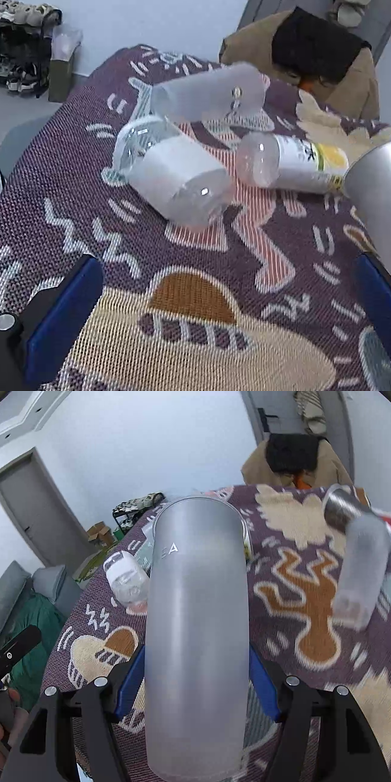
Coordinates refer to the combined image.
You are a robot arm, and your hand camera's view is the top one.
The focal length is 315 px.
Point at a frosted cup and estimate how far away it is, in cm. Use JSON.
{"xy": [207, 93], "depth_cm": 41.1}
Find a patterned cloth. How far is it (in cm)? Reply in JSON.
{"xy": [186, 352], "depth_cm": 18.5}
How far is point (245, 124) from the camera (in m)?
0.490
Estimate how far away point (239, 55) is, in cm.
107.6
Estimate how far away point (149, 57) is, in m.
0.491
